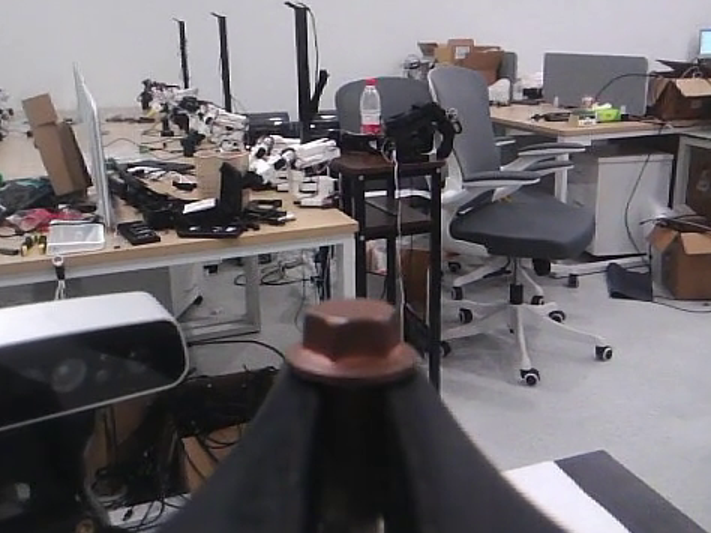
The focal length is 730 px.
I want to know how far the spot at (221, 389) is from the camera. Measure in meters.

2.08

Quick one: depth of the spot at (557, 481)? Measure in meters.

0.83

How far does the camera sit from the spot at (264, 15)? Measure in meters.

3.86

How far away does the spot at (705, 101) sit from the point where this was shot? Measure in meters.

3.28

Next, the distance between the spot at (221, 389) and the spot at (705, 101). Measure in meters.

2.52

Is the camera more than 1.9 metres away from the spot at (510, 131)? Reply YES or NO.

YES

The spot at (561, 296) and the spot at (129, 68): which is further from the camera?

spot at (129, 68)

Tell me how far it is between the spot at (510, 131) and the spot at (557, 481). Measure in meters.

2.87

